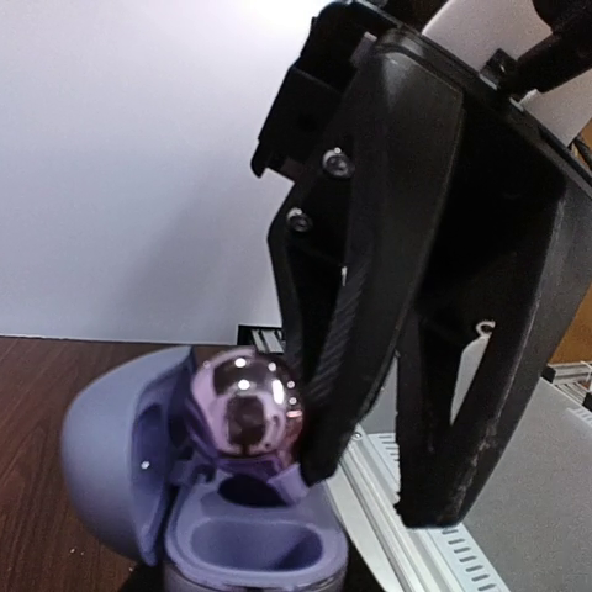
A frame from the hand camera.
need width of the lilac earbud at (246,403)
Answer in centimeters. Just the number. 1.8
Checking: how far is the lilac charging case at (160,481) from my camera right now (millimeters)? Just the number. 61
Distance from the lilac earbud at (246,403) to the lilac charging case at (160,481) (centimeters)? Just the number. 1.9
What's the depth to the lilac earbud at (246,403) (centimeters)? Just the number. 6.1
